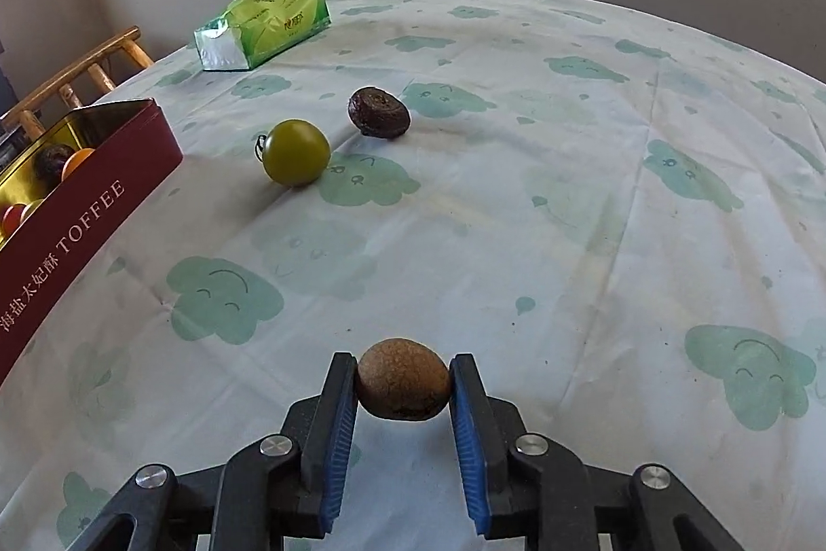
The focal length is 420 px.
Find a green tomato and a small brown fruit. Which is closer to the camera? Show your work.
Green tomato: pixel (296, 152), depth ~ 20.4 cm
Small brown fruit: pixel (403, 388), depth ~ 10.6 cm
Compare the depths: 10.6 < 20.4
Closer to the camera: small brown fruit
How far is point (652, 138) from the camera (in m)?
0.217
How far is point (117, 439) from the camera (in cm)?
12.9
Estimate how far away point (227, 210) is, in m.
0.216
